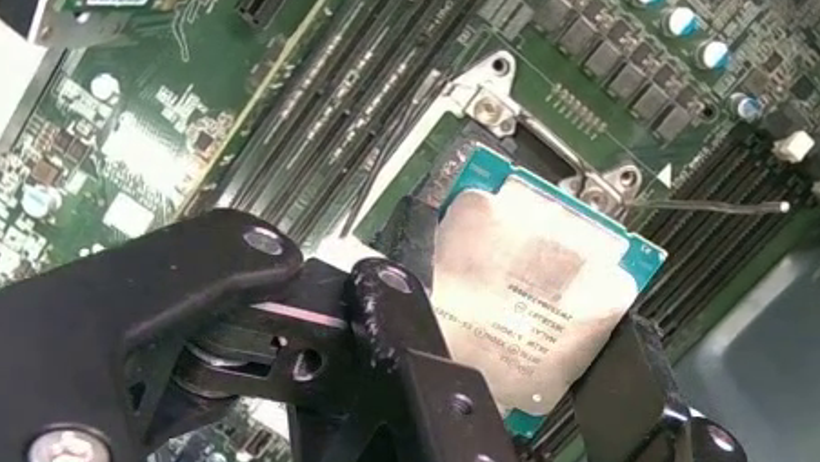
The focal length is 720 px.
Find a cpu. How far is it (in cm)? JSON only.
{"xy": [539, 290], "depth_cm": 14.4}
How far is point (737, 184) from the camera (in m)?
0.243
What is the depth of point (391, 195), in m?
0.242
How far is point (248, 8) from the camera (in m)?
0.210
